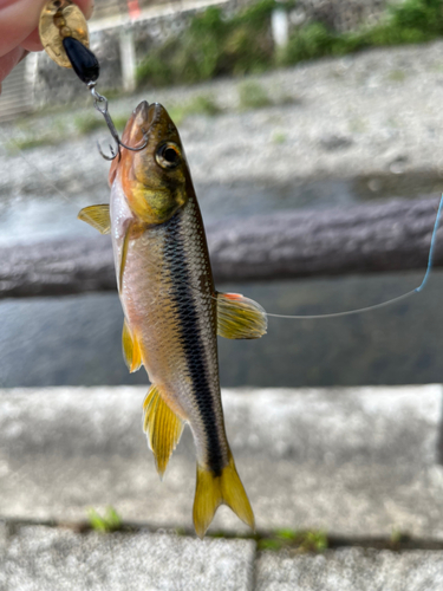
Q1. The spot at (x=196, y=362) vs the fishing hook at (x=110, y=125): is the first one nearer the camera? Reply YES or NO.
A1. NO

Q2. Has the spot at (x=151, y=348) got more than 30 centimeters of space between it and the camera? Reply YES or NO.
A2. NO

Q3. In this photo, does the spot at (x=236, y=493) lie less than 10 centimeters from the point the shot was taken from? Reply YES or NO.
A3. NO

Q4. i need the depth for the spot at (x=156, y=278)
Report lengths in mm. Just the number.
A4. 246

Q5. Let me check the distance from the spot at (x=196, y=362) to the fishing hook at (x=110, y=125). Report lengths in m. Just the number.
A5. 0.088

